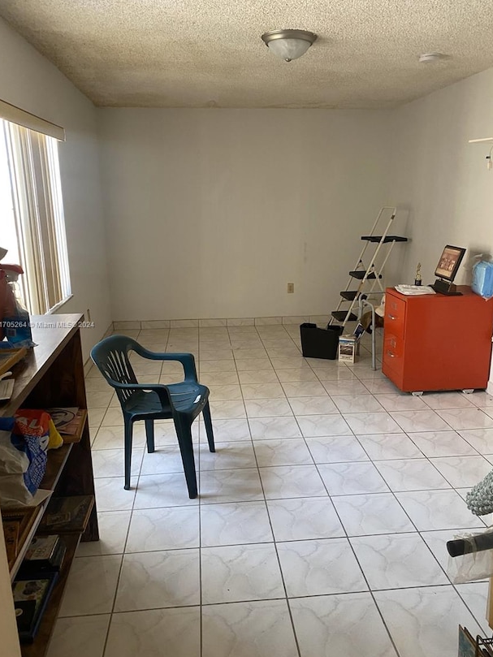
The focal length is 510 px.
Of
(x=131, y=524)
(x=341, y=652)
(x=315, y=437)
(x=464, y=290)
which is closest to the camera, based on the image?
(x=341, y=652)

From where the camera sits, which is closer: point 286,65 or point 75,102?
point 286,65

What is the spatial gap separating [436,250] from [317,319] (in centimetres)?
164

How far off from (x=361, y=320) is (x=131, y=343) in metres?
2.67

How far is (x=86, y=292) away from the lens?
13.8ft

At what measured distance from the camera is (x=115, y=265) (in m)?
5.21

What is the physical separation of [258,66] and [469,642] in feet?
10.6

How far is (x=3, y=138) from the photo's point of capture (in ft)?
8.51

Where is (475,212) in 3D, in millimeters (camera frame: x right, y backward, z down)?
(1631, -3613, -827)

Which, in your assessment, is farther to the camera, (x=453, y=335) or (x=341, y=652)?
(x=453, y=335)

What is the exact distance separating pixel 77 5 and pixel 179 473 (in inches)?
88.1

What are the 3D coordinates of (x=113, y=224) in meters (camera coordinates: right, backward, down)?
(-1.33, -5.10, -1.04)

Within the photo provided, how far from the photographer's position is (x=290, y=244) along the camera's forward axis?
5.31 meters

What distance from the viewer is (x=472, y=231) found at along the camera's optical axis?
366 cm

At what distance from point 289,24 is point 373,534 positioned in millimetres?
2380

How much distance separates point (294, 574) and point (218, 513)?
1.61ft

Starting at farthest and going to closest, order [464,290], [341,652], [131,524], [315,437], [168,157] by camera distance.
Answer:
[168,157] > [464,290] > [315,437] > [131,524] > [341,652]

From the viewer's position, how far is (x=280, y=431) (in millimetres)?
3085

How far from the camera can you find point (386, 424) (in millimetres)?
3168

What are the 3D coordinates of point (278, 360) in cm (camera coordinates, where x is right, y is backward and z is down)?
(28, -440, 27)

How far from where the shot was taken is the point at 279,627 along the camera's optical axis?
172 centimetres

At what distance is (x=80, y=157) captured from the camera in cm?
414

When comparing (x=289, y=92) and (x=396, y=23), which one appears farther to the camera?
(x=289, y=92)
